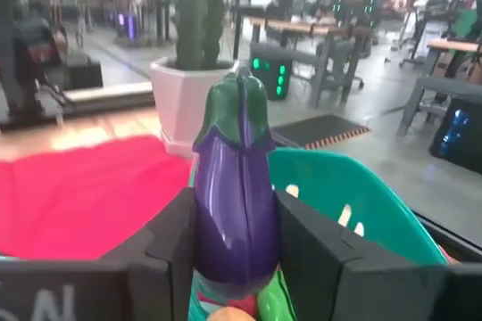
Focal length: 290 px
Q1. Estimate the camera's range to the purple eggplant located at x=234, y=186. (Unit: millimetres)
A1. From the look of it, the purple eggplant located at x=234, y=186 is 94 millimetres from the camera.

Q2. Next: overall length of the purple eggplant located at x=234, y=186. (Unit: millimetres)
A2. Taking its longest dimension, the purple eggplant located at x=234, y=186 measures about 77 millimetres.

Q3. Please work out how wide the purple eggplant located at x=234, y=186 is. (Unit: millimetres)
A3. The span of the purple eggplant located at x=234, y=186 from edge to edge is 26 millimetres.

